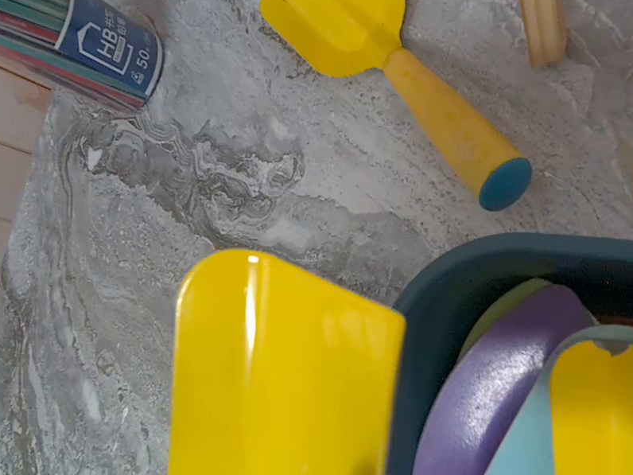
Any idea how far point (135,416) is from point (568,300)?
(1) 11.5 inches
(2) 5.8 inches
(3) 16.2 inches
(4) 8.2 inches
1
Tell me how far into the scene point (618,186) sits, measured from the camera.
(1) 44.3 inches
(2) 25.0 inches
(3) 8.0 inches
(4) 14.1 inches
3
Please compute the straight-line distance between point (48,215) and point (478,428).
(1) 4.4 inches
(2) 32.8 inches
(3) 8.6 inches
(4) 16.8 inches
4
Work out whether point (1,161) or point (478,428) is the more distant one.
(1) point (1,161)
(2) point (478,428)
1
In the actual world, point (1,161) is how far from point (553,54)?
(1) 11.1 inches
(2) 22.1 inches
2
Who is nearer to the camera, point (568,300) or point (135,416)?
(1) point (568,300)
(2) point (135,416)
1
Range to point (48,215)?
(1) 19.4 inches
(2) 5.5 inches
(3) 12.7 inches
(4) 8.4 inches
1
How far away does point (553,54) sit from the point where this was shot?
(1) 8.7 inches
(2) 18.3 inches
1
